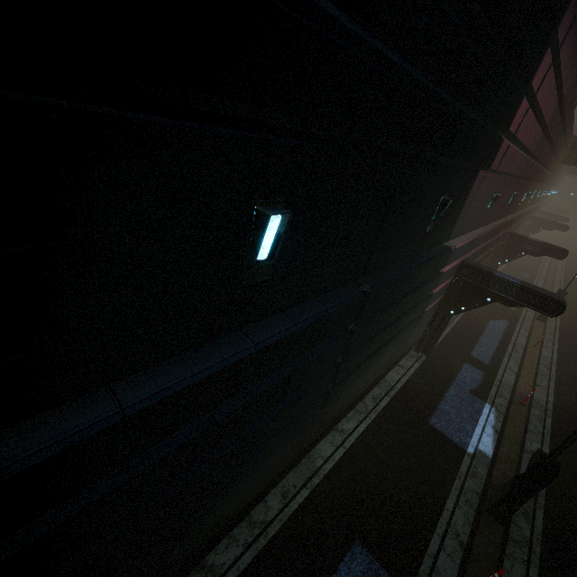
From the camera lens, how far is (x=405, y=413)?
35.2 feet

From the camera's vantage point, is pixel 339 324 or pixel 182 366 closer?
pixel 182 366

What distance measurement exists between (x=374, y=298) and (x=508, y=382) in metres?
12.1

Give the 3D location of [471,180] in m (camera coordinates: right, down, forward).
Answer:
(5.01, -2.94, 7.88)

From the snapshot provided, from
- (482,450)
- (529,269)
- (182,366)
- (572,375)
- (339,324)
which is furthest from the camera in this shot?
(529,269)

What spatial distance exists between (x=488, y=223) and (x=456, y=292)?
420cm

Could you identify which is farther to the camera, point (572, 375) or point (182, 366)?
point (572, 375)

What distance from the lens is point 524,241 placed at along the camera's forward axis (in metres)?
19.8

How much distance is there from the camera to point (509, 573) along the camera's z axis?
707 centimetres

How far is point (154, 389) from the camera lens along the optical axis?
8.89 ft

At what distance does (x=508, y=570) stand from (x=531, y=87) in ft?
38.8

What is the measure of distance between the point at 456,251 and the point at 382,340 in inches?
178

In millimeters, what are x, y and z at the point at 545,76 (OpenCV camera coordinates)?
(6615, -5456, 7414)

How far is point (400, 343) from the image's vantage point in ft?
39.3

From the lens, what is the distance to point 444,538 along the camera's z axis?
24.4ft

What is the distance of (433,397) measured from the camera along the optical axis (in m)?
11.7

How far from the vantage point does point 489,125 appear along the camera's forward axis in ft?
22.0

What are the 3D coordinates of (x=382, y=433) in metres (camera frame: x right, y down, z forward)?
(3.19, 4.91, 9.78)

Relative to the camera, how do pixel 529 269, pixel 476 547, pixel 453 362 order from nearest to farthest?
pixel 476 547
pixel 453 362
pixel 529 269

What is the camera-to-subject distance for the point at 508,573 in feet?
23.2

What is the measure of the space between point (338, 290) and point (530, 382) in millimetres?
14498

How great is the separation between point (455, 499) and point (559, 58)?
1236 centimetres
